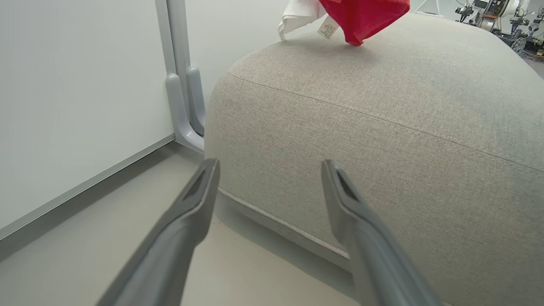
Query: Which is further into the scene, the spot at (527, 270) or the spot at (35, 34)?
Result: spot at (35, 34)
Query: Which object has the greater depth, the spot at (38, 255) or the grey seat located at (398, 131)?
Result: spot at (38, 255)
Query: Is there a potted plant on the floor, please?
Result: No, there is no potted plant on the floor.
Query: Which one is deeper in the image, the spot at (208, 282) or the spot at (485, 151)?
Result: spot at (208, 282)
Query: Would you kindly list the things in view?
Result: In view are a grey upholstered seat, red and white fabric on top of it, white panels with grey frames, two gripper fingers, a pale floor and some equipment in the background.
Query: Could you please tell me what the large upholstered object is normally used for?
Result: Sitting on
